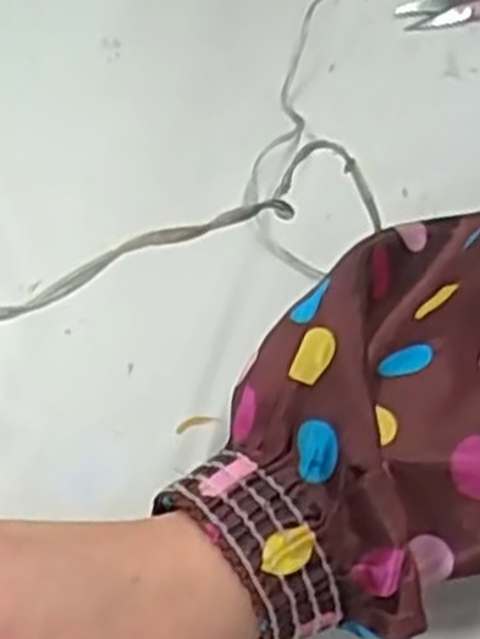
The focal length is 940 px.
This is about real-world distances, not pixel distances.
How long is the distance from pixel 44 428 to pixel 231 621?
0.11m

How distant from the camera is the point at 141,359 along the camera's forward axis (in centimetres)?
34.4

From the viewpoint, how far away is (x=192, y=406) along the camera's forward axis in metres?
0.33

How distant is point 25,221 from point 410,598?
0.23m

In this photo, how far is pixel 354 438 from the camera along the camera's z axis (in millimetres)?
247

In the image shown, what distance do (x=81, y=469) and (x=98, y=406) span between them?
1.04 inches

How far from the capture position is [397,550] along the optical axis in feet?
0.80

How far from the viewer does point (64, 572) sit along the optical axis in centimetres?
21.3

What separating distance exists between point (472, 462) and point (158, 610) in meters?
0.10

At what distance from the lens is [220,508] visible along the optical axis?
246 mm

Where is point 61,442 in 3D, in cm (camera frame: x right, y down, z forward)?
(-6.2, 4.3, 31.7)

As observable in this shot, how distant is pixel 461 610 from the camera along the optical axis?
0.29 m

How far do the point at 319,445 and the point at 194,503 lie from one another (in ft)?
0.12

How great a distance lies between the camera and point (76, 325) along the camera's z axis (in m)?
0.35

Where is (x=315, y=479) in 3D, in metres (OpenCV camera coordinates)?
(0.020, 0.043, 0.251)

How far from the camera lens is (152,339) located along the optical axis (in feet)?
1.15

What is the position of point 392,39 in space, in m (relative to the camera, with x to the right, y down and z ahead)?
(0.076, -0.140, 0.503)
